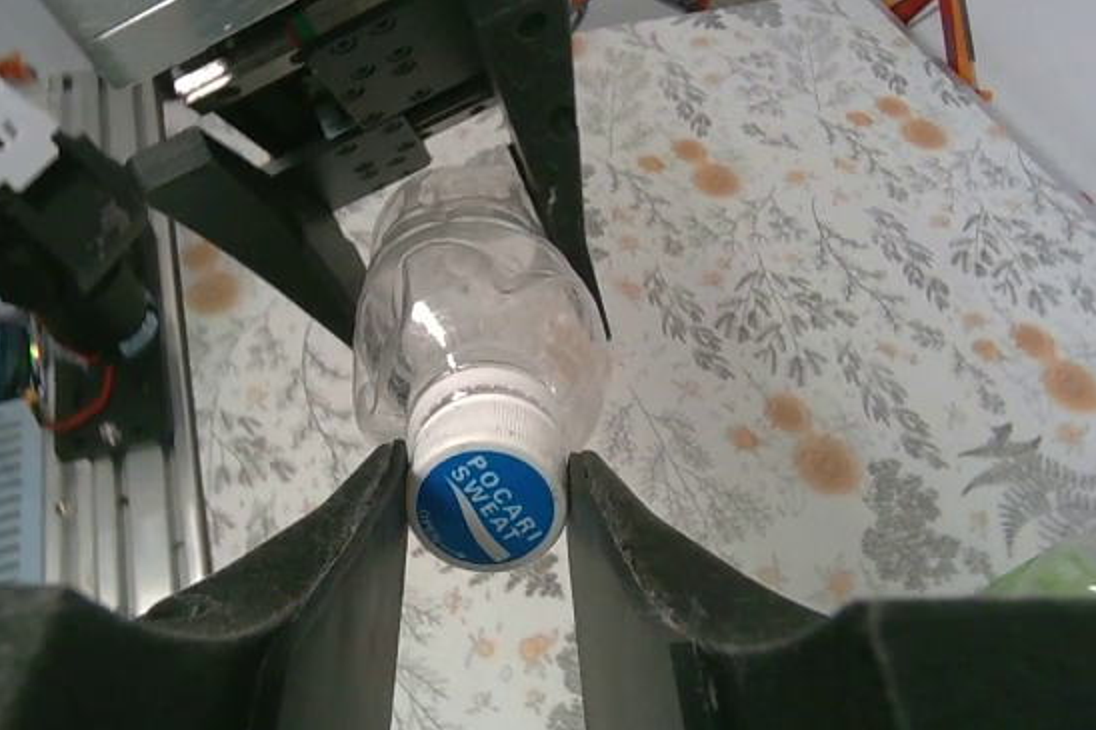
Could a parallel gripper set to 10 millimetres close around the blue label at (487, 507)?
no
